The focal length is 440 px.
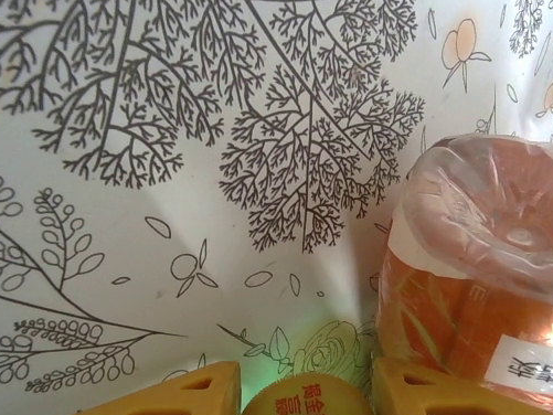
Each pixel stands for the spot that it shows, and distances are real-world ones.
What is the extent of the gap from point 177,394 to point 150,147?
0.04m

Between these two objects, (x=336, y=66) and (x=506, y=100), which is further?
(x=506, y=100)

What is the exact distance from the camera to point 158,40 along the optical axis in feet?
0.23

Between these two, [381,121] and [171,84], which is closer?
[171,84]

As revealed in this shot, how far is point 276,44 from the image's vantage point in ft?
0.27

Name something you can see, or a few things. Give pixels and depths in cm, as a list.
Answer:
- orange bottle [513,275]: 7.1 cm

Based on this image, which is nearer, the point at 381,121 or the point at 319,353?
the point at 381,121

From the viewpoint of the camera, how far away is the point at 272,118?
3.45 inches

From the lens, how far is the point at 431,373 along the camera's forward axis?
79 millimetres

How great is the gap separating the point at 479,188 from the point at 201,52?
63 millimetres

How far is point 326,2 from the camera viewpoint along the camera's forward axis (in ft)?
0.28

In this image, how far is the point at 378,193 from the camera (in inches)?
4.58

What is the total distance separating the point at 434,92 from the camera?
115mm

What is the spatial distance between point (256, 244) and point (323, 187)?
21 mm

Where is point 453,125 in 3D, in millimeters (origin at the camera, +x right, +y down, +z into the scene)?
(52, -24, 126)

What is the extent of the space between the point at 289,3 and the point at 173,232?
48 mm

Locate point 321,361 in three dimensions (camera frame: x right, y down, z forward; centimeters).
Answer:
(1.4, 4.6, 12.9)

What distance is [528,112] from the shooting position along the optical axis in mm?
150
